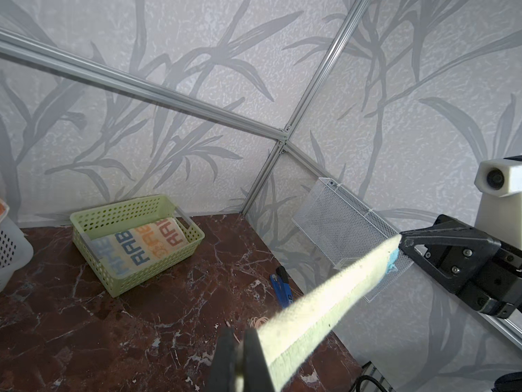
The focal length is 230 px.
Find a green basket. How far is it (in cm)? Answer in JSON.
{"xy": [98, 222], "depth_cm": 63.3}
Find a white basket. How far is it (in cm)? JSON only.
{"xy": [10, 254], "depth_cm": 44.4}
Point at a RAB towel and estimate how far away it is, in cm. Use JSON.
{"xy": [130, 249], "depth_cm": 63.9}
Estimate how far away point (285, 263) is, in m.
1.001
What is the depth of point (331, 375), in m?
0.671
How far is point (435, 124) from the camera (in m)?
0.657
